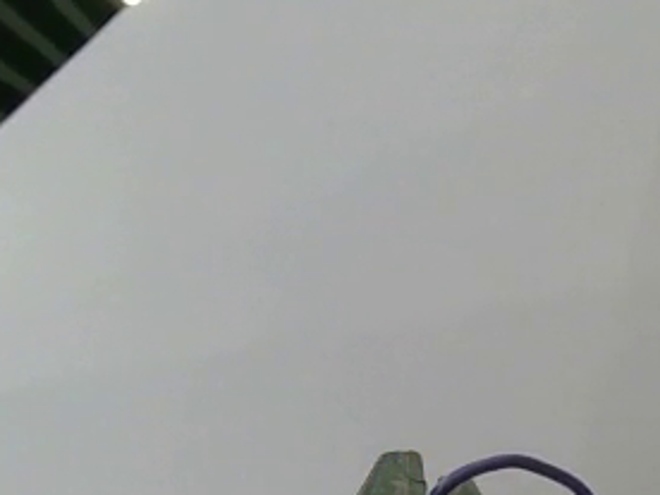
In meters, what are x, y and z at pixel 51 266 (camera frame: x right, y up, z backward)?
(-0.196, -0.016, -0.762)

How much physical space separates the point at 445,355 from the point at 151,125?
0.268 metres

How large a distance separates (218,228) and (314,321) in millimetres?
96

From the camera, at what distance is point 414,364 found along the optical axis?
2.472ft

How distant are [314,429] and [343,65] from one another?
0.867ft

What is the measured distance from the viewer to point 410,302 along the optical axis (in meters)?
0.756

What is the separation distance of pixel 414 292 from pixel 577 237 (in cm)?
12.7

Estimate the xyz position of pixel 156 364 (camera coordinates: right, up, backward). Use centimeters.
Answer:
(-12.3, -8.6, -75.6)

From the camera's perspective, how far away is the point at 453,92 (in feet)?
2.512

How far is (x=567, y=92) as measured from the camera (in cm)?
76.4

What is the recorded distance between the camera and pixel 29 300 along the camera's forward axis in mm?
761

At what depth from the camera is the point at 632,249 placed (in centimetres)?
75.6

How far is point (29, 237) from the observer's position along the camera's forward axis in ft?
2.506

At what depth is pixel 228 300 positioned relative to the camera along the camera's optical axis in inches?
29.87

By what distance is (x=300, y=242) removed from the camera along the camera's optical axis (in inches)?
29.95

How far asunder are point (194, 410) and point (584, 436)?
28.8 cm

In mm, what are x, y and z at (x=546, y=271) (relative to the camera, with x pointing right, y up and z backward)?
(161, -18, -756)

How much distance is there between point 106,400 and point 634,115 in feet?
1.440
